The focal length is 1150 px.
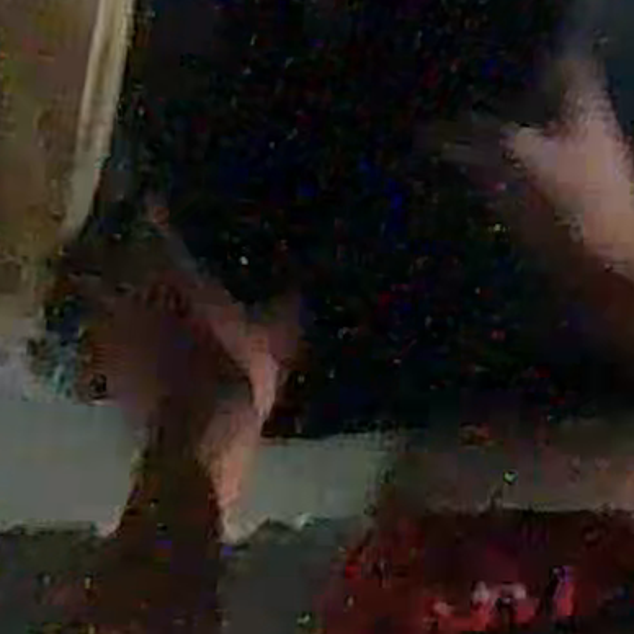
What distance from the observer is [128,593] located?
0.530 m

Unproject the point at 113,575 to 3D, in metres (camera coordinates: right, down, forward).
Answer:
(-0.089, 0.114, 0.537)

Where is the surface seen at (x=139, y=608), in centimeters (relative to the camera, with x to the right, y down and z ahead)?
(-7.5, 12.5, 52.4)

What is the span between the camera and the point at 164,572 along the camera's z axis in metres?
0.539

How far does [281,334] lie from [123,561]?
0.142 m

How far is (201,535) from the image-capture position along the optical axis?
552mm

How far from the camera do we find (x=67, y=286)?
63.8 cm

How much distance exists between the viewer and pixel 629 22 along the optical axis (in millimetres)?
618

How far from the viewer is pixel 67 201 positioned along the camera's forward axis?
647 millimetres

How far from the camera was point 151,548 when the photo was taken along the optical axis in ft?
1.800

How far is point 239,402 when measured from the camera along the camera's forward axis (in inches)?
23.61

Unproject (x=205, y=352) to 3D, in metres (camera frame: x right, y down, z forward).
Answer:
(-0.057, 0.017, 0.614)

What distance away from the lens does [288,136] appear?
641 millimetres

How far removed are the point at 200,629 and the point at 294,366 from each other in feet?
0.476
